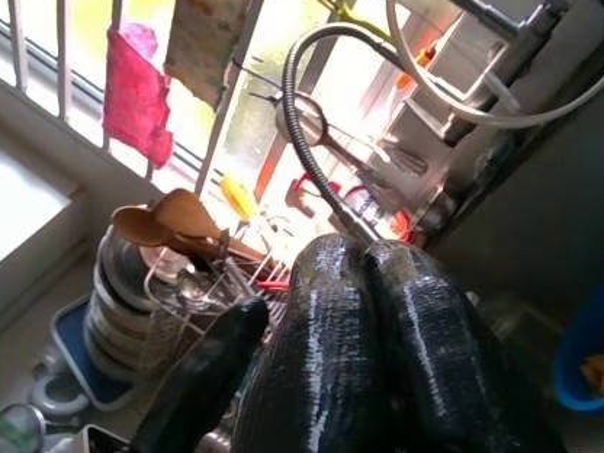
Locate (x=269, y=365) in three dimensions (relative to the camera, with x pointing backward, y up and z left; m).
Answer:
(-0.065, -0.016, 0.004)

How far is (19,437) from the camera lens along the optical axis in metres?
1.16

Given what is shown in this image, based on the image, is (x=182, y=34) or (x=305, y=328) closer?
(x=305, y=328)

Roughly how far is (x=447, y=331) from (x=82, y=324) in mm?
1269

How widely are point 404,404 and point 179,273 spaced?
82.4 cm

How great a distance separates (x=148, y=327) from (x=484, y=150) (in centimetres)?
62.9

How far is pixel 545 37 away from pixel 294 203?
0.46 metres

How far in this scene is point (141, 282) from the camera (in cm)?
95.5

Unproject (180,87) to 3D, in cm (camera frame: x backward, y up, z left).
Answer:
(-94.0, 22.5, 19.6)

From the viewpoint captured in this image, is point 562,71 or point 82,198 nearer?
point 562,71

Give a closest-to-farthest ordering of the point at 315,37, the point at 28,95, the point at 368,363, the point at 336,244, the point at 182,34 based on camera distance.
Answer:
the point at 368,363
the point at 336,244
the point at 315,37
the point at 182,34
the point at 28,95

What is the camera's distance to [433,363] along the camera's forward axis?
2.50 inches

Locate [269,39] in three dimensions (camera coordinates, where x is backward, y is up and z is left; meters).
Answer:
(-0.776, 0.251, 0.043)

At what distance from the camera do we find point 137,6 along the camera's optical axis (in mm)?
889

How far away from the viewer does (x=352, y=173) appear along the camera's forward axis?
792 mm

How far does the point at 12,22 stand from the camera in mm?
1001

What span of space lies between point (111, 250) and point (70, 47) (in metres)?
0.36

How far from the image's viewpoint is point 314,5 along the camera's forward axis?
702 mm

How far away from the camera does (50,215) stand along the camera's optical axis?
1163mm

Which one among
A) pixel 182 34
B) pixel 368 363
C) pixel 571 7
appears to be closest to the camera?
pixel 368 363

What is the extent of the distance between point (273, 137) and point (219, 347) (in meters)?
0.68

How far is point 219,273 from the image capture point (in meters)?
0.89

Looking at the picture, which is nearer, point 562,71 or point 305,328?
point 305,328
